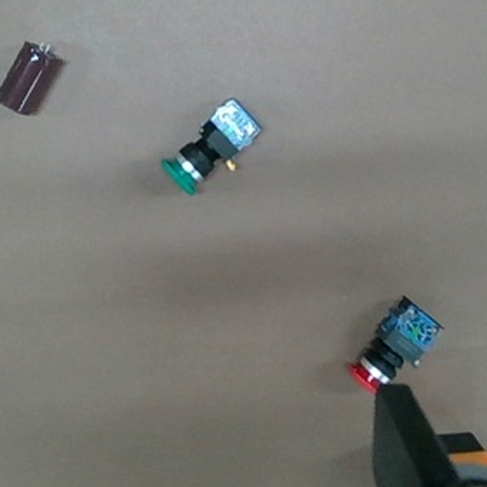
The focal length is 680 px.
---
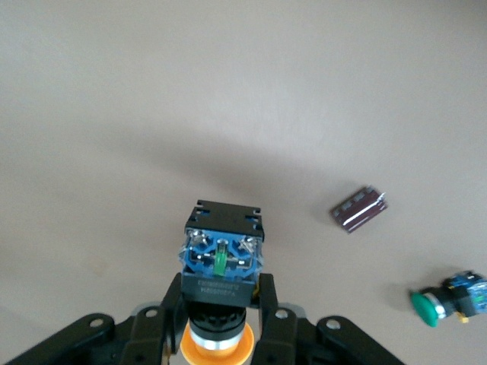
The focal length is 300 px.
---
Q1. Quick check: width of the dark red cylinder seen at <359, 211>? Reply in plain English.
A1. Looks like 0.033 m.

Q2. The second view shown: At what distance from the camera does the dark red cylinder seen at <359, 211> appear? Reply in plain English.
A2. Roughly 0.314 m.

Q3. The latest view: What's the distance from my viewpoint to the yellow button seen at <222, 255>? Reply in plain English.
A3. Estimated at 0.134 m.

